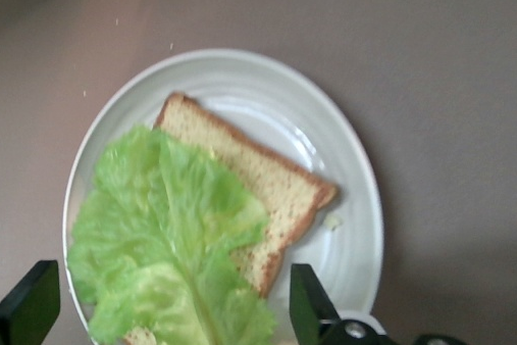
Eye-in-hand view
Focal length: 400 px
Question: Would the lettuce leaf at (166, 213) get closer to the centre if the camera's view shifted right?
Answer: No.

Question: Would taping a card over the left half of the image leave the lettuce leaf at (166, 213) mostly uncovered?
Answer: No.

